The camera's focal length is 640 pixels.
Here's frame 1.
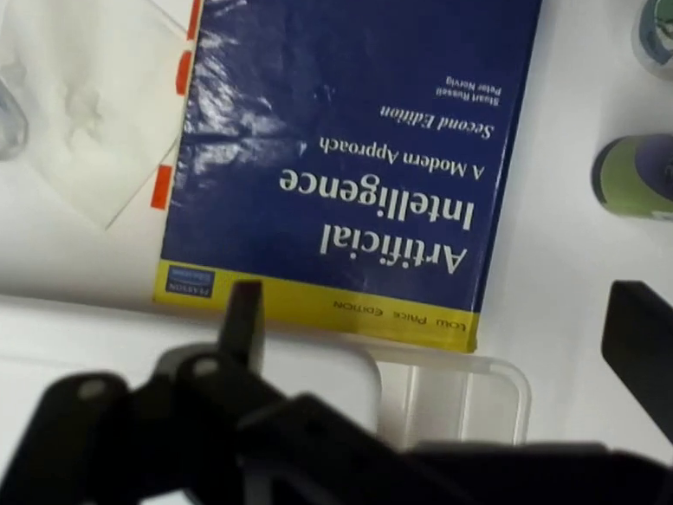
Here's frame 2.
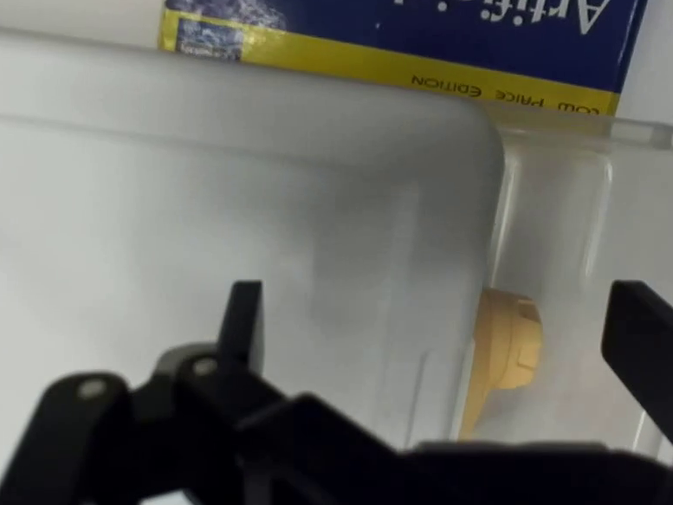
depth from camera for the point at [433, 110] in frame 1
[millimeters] Around 348 mm.
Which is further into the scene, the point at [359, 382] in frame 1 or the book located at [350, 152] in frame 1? The book located at [350, 152] in frame 1.
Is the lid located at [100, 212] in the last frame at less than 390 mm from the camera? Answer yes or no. Yes.
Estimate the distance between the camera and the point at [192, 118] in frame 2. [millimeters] Around 172 mm.
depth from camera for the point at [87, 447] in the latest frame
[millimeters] Around 93 mm.
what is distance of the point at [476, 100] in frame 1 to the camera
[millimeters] Around 350 mm.
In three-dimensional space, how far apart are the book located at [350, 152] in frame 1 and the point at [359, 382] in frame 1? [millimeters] Around 129 mm.
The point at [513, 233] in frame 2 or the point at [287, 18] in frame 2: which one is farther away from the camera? The point at [513, 233] in frame 2.
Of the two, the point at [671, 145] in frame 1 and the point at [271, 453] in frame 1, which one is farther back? The point at [671, 145] in frame 1.
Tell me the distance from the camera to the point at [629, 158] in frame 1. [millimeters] Around 368 mm.
